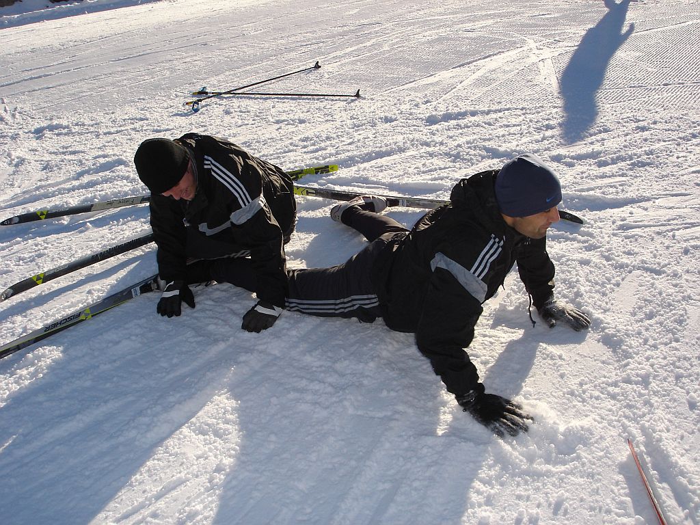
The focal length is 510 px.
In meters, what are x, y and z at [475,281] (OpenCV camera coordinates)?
(0.54, 0.08, 2.18)

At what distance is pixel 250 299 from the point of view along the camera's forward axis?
10.9ft

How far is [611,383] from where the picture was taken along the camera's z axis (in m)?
2.50

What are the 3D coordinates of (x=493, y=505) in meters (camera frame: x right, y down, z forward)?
(0.57, 0.97, 2.04)

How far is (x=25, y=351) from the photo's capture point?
299 cm

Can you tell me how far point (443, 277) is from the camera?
2197 millimetres

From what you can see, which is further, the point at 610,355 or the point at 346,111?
the point at 346,111

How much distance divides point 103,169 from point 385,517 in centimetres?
465

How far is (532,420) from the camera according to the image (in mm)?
2328

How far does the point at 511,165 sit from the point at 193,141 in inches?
73.1

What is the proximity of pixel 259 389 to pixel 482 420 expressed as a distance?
112 centimetres

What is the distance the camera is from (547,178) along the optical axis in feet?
6.83

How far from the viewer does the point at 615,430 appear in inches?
89.5

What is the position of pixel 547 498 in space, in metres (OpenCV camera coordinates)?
(0.79, 0.95, 2.04)

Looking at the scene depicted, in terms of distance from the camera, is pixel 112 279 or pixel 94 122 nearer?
pixel 112 279

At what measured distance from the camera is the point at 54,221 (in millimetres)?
4410

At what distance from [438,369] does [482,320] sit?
0.85m

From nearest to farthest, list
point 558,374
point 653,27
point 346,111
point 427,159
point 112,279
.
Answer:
point 558,374, point 112,279, point 427,159, point 346,111, point 653,27

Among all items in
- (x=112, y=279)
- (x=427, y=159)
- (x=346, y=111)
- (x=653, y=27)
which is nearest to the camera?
(x=112, y=279)

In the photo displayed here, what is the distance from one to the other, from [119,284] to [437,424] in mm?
2456

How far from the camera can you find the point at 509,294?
10.4 ft

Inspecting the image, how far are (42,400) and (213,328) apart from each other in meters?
0.95

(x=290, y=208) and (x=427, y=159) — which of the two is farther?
(x=427, y=159)
